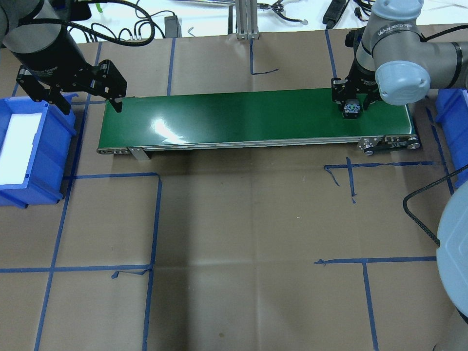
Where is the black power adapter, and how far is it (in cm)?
(173, 28), 120.8 cm
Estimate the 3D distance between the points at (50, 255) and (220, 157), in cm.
47.7
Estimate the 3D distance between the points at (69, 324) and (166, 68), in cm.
73.1
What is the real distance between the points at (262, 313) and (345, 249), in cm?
24.0
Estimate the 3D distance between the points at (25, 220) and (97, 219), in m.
0.187
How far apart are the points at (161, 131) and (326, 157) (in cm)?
43.3
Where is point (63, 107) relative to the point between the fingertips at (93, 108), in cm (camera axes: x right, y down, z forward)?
-4.4, 0.1, -1.5
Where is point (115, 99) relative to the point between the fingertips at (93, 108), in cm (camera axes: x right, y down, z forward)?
5.0, -0.9, -3.4
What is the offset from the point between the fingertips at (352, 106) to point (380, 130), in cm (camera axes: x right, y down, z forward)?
6.1, 6.5, -2.6
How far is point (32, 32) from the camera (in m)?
0.401
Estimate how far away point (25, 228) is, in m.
0.856
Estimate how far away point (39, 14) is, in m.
0.395
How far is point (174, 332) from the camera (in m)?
0.738
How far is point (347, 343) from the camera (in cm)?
71.2
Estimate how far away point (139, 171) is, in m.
0.902
